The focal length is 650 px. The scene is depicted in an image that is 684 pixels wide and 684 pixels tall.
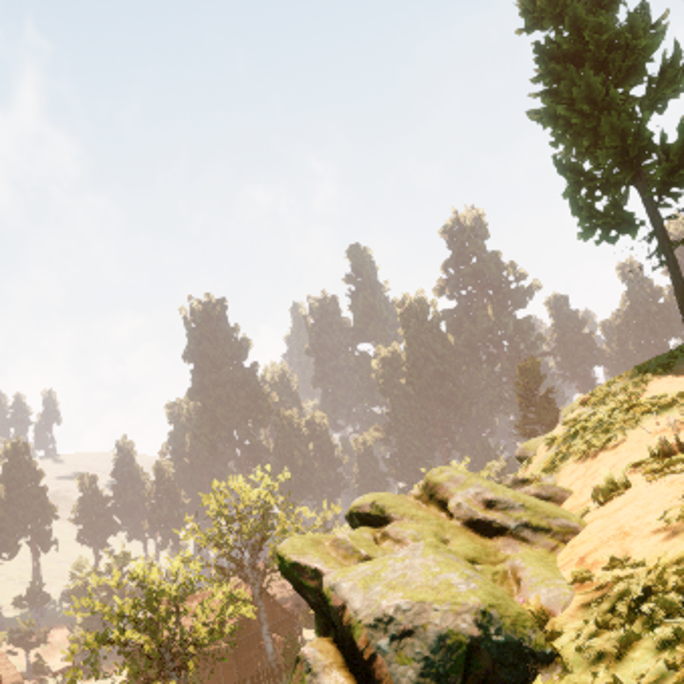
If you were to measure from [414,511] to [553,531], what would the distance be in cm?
194

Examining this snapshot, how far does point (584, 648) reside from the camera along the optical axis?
16.0 feet

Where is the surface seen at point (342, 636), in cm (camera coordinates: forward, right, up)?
(618, 1, -301)

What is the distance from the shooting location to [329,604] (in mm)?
6242

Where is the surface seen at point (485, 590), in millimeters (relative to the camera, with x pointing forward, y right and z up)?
(5414, 1271, -2226)

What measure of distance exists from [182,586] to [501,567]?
26.5m

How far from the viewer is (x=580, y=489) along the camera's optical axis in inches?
484

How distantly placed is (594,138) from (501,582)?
17.2 meters

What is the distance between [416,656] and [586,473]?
909 centimetres

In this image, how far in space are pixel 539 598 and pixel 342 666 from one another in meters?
2.03

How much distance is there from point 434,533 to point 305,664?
9.75 ft

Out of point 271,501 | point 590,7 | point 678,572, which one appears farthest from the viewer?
point 271,501

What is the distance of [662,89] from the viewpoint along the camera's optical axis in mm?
20063

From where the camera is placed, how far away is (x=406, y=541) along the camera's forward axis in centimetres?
792

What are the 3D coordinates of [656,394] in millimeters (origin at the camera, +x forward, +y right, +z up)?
(14869, 7438, -1355)

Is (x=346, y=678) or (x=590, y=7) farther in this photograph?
(x=590, y=7)

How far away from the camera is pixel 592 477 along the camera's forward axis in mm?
12418

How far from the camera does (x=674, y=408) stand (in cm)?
1346

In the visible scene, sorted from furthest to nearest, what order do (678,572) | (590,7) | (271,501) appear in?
1. (271,501)
2. (590,7)
3. (678,572)

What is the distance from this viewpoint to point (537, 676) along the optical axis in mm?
4654

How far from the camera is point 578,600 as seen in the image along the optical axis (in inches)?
232

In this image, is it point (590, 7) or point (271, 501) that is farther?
point (271, 501)
